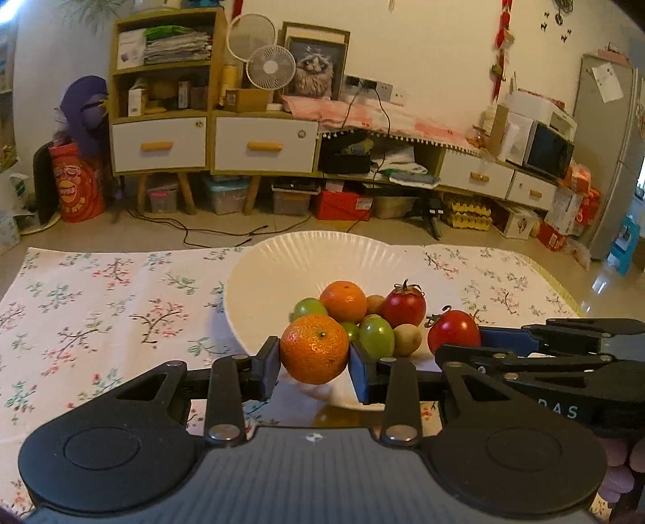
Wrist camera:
- Estimate depth: the floral tablecloth @ 101,306. Reply in plain English.
- In camera coordinates, the floral tablecloth @ 101,306 has a depth of 23.7 centimetres.
- Compute the norm of the vector from pixel 431,190 to the red tomato @ 404,305. Reply in plain English.
- The segment joining pixel 431,190 and the red tomato @ 404,305 has a length of 114.6 centimetres.
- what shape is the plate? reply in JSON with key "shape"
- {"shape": "round"}
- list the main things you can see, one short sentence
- I see a white plate of oranges, tomatoes and small green and brown fruits on a floral tablecloth, with a black gripper in front and fans, drawers, a microwave and a fridge behind.
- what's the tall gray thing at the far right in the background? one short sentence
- It's a refrigerator.
